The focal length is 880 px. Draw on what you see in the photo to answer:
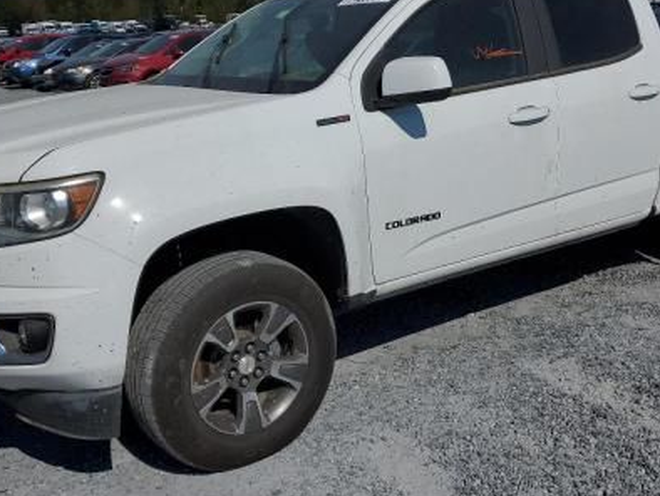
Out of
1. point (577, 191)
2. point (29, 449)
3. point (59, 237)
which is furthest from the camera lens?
point (577, 191)

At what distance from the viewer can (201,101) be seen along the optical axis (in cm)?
366

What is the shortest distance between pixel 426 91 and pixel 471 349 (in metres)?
1.51

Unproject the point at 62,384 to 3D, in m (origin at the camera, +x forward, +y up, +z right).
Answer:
(3.01, -0.45, -0.89)

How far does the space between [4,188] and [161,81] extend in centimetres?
171

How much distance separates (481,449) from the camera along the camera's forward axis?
3430 mm

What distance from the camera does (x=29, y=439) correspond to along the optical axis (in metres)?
3.72

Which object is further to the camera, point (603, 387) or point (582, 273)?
point (582, 273)

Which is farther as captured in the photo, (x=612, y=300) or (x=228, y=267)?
(x=612, y=300)

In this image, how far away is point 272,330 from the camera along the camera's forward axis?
11.0 ft

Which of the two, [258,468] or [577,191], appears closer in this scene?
[258,468]

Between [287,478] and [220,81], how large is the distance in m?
1.84

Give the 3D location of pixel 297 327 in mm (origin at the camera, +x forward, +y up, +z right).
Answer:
(3422, -304, -124)

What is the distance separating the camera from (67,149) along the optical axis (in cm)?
300

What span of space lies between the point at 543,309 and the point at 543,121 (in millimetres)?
1295

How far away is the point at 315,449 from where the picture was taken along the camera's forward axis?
11.5 feet

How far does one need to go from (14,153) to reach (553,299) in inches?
127

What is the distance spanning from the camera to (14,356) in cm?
301

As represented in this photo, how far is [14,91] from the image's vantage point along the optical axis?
26.3 m

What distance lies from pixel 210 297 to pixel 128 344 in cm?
32

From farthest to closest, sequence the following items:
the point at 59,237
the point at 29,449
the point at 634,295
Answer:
the point at 634,295
the point at 29,449
the point at 59,237

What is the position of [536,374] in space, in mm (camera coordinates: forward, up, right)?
(4093, -581, 955)

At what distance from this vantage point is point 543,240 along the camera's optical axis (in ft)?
14.0
